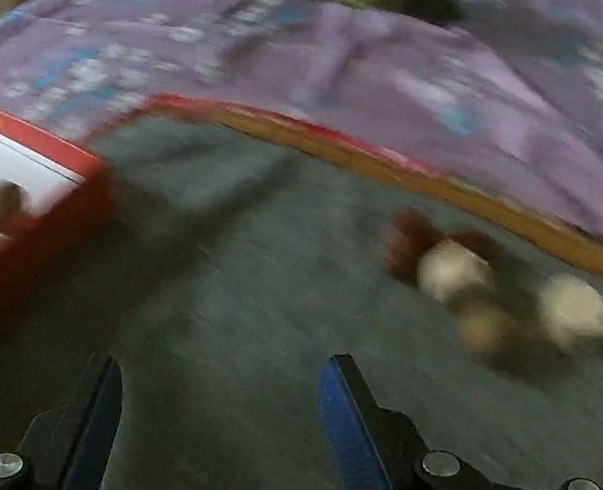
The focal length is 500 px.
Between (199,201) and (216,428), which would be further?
(199,201)

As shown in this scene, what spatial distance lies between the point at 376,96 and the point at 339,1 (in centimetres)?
14.0

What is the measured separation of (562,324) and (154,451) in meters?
0.165

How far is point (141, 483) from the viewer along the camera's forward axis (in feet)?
0.514

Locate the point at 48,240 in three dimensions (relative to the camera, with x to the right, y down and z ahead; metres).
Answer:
(-0.114, -0.002, 0.208)

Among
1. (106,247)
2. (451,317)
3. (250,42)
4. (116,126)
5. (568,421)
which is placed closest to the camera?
(568,421)

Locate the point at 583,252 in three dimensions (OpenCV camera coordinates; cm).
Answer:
(13.6, 0.4, 21.4)

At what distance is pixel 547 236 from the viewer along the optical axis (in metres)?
0.221

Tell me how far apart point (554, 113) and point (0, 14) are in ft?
5.187

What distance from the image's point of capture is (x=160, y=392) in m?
0.180

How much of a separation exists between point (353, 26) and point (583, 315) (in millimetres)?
275

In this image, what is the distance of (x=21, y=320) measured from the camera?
0.197 m

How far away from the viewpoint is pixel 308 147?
0.262m

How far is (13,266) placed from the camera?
0.195m

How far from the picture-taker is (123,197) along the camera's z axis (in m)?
0.248

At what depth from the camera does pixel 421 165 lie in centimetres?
25.2
